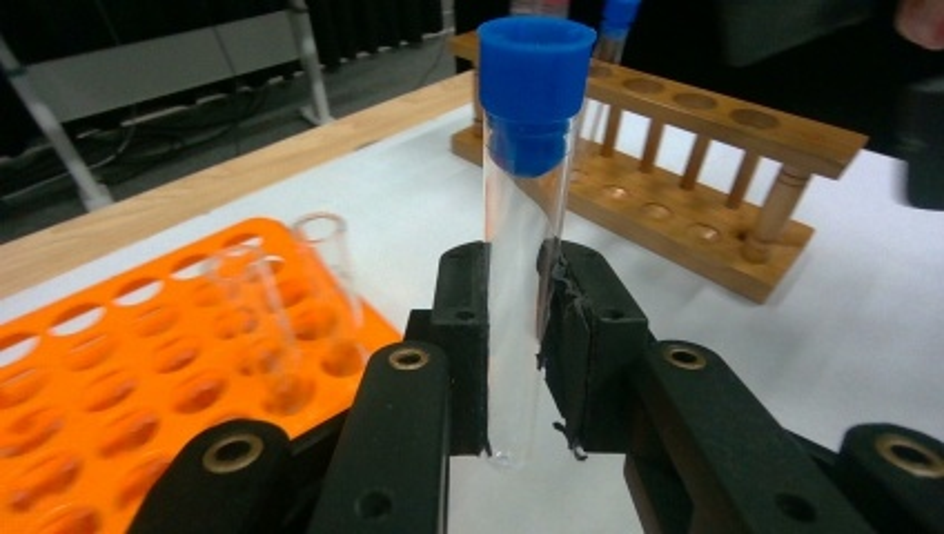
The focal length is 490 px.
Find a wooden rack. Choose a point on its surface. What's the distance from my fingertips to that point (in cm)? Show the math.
Where the fingertips would meet: at (513, 300), depth ≈ 11.4 cm
Wooden rack: at (733, 239), depth ≈ 27.5 cm
Forward = object depth - fingertip depth = 27.5 - 11.4 = 16.1 cm
Right of the fingertips ≈ 14.0 cm
Down from the fingertips ≈ -2.4 cm
Straight-line distance = sqrt(forward^2 + right^2 + down^2) = sqrt(16.1^2 + 14.0^2 + (-2.4)^2) = 21.5 cm
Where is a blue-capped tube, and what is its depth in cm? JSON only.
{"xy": [535, 50], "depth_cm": 5.3}
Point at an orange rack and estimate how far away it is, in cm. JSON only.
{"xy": [132, 372], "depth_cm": 17.1}
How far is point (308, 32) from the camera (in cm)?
155.1
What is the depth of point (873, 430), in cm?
6.2
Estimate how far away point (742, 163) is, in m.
0.28
